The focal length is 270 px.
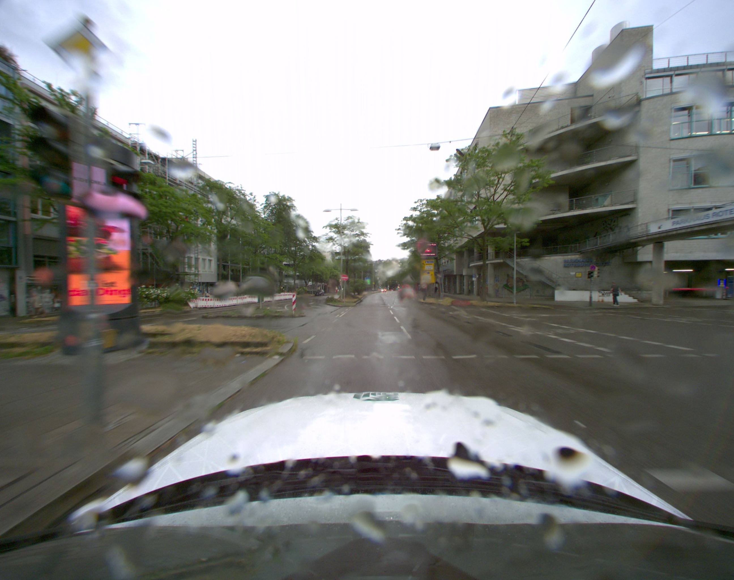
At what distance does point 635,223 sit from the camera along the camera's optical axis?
24786 millimetres

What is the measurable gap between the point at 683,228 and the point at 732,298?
12327 millimetres

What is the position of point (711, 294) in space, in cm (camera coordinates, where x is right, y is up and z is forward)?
(3464, -60, 2802)

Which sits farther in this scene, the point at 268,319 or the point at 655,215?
the point at 655,215

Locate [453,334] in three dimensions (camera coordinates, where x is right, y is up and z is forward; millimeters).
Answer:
(2760, -1545, 9351)

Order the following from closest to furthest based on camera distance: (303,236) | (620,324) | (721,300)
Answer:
(620,324) → (721,300) → (303,236)

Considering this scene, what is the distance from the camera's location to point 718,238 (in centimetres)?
2271

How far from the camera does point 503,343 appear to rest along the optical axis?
302 inches

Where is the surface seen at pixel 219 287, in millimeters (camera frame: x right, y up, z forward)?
(-19428, 175, 34819)

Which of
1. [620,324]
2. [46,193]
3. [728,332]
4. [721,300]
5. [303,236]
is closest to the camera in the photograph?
[46,193]

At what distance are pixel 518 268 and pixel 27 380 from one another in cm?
3543

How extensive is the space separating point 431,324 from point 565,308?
1337cm

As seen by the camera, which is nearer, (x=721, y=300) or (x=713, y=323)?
(x=713, y=323)

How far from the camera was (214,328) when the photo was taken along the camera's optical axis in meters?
8.60

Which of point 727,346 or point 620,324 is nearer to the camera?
point 727,346

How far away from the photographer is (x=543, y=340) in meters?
8.05

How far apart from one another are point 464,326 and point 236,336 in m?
8.35

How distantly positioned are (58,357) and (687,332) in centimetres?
1775

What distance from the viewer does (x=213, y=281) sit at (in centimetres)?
4067

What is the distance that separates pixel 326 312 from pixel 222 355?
1359 centimetres

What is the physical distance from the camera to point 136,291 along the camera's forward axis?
721cm

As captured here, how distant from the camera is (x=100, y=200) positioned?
3.01 metres

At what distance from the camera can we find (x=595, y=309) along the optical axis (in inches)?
702
